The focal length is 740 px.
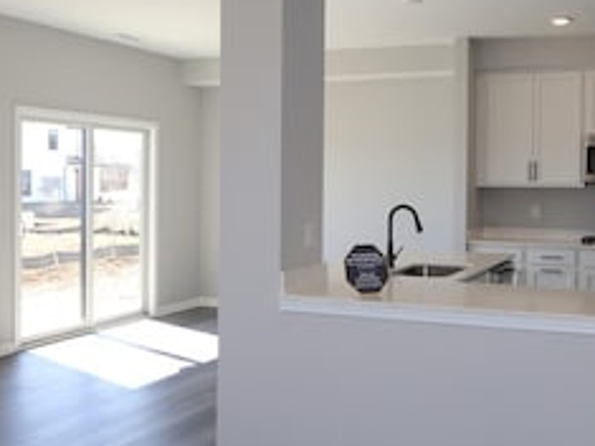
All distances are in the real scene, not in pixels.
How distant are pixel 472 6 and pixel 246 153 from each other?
252 cm

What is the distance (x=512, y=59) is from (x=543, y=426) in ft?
13.5

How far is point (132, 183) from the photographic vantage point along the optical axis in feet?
24.9

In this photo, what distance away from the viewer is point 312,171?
369 centimetres

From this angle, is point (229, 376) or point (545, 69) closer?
point (229, 376)

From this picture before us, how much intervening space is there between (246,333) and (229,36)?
1.39 m

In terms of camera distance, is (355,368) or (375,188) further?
(375,188)

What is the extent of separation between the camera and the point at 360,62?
6.86 meters

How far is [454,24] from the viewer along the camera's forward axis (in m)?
5.71

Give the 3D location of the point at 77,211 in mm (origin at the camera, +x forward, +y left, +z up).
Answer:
(7012, 1959, 120)

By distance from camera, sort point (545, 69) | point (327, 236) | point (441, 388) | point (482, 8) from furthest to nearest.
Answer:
point (327, 236), point (545, 69), point (482, 8), point (441, 388)

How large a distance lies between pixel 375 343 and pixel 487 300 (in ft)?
1.73

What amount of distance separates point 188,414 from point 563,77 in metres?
3.99

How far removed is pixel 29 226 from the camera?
6505 mm

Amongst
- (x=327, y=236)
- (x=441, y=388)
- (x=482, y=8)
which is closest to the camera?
(x=441, y=388)

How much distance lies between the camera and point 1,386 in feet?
17.4

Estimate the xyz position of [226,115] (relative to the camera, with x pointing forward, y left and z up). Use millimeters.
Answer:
(3518, 316, 512)

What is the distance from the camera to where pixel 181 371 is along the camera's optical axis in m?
5.58

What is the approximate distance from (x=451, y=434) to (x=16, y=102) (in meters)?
4.55

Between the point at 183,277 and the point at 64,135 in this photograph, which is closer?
the point at 64,135

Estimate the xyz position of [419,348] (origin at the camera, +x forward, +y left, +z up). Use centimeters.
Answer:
(321, -54, -54)

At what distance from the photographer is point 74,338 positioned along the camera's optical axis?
6794mm

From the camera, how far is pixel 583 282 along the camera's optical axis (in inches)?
222
